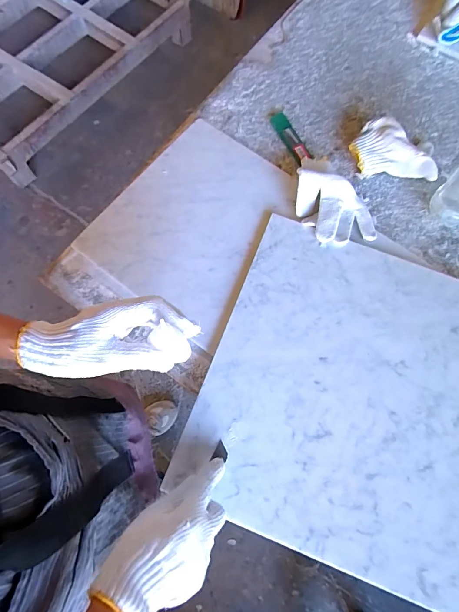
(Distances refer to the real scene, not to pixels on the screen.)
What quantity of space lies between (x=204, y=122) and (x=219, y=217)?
192mm

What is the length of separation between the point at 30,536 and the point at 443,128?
2.602 feet

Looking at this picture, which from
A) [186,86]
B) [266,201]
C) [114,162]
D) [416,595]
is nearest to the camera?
[416,595]

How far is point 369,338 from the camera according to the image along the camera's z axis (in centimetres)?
45.8

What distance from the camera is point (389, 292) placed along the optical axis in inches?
18.74

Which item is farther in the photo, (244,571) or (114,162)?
(114,162)

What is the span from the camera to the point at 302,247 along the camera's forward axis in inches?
19.47

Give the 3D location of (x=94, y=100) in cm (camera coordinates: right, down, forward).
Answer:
(-59.8, -91.0, 151.1)

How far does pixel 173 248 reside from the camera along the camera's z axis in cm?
50.1

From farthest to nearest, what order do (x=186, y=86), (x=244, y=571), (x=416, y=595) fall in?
(x=186, y=86)
(x=244, y=571)
(x=416, y=595)

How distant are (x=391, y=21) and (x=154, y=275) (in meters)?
0.692

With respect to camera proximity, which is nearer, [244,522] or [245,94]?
[244,522]

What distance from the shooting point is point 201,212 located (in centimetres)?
52.1

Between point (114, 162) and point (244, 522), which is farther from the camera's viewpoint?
point (114, 162)

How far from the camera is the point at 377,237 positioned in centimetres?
51.1

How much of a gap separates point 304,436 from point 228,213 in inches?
12.98

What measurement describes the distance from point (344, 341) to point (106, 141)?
5.156ft

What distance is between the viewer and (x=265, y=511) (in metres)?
0.396

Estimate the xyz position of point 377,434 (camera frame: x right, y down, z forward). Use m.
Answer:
(0.183, 0.160, 0.422)

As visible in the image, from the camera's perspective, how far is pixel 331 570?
105.5cm

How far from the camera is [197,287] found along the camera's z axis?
0.485m

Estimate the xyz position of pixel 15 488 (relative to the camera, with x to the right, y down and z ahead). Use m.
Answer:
(-0.183, 0.156, 0.291)

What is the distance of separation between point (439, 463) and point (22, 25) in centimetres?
239.7
